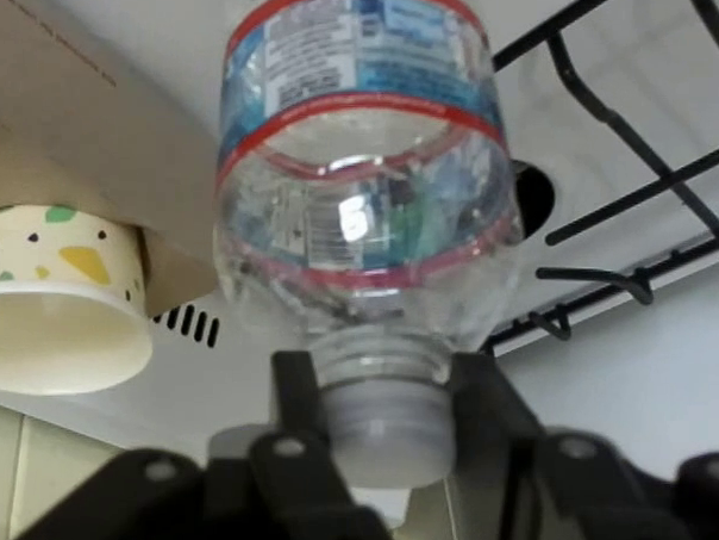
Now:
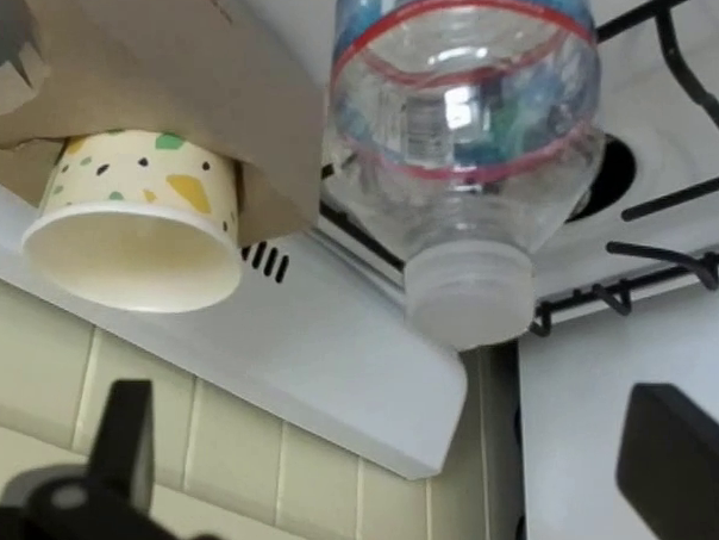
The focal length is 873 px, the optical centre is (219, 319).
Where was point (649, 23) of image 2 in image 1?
[542, 46]
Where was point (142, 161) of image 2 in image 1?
[32, 237]
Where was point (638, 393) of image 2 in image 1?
moved
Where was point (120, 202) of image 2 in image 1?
[11, 282]
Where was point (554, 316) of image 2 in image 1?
[497, 349]
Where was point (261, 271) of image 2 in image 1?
[191, 337]
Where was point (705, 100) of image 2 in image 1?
[609, 118]
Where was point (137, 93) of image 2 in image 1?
[19, 167]
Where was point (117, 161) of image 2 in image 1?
[5, 240]
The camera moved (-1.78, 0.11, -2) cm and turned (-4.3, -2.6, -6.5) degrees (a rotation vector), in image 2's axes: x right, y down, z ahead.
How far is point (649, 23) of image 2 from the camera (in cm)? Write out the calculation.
Match in image 1: (542, 46)
Lens distortion: small
Without the rotation = (542, 46) rotated by (4.3, 2.6, 6.5) degrees = (631, 9)
Disparity in x = 631 - 649 = -18 px
Pixels from centre = 631 - 219 = 412 px
Depth = (focal length * move right - pixels from centre * move ahead) / disparity = (873 * (-1.78) - 412 * (-2)) / (-18) = (-1553.94 - (-824)) / (-18) = -729.94 / (-18) = 40.6 cm
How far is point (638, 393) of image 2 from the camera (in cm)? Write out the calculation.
Match in image 1: it moved, so can't triangulate
Estimated depth ~ 15.4 cm
